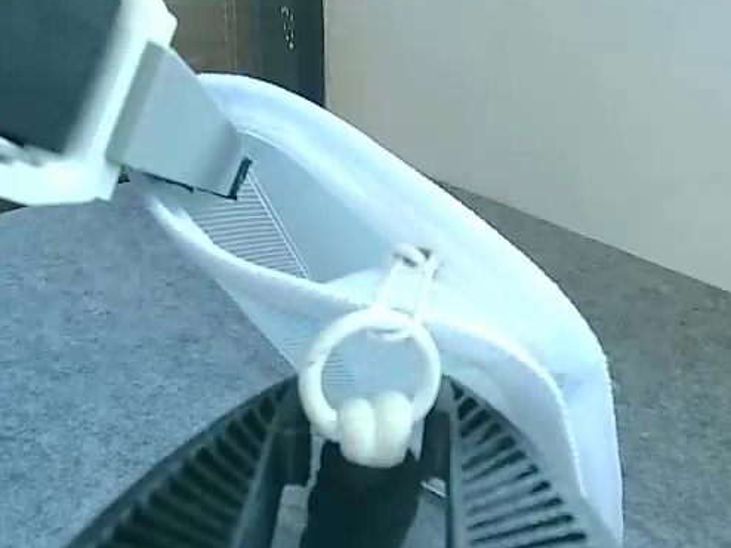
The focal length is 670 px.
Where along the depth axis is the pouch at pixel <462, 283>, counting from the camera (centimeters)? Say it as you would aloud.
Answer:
Thirteen centimetres.
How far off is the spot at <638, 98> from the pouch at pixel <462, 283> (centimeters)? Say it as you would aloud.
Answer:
Forty centimetres.
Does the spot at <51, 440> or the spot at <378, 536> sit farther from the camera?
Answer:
The spot at <51, 440>.
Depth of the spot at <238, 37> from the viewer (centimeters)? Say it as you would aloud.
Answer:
Seventy-two centimetres.
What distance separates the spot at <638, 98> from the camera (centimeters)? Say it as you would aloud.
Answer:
Forty-eight centimetres.
